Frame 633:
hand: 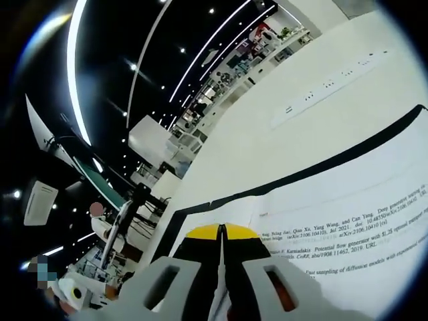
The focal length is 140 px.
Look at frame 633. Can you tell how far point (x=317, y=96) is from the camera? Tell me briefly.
0.147 m from the camera.
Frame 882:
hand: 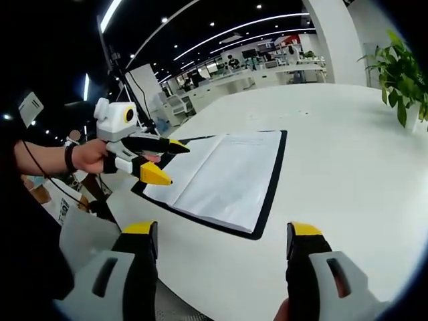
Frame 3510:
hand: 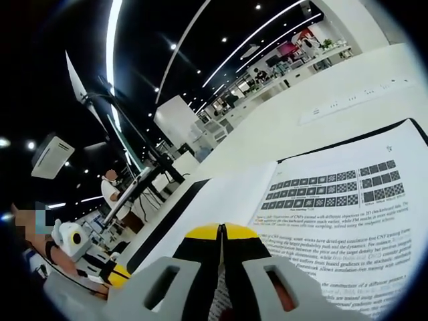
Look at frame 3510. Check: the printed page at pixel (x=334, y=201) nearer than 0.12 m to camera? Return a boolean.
True
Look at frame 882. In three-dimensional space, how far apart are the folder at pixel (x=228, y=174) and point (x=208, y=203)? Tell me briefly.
About 0.084 m apart.
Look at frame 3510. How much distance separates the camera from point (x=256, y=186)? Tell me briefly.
Roughly 0.169 m.
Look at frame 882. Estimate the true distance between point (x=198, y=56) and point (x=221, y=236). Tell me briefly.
That's roughly 6.274 m.
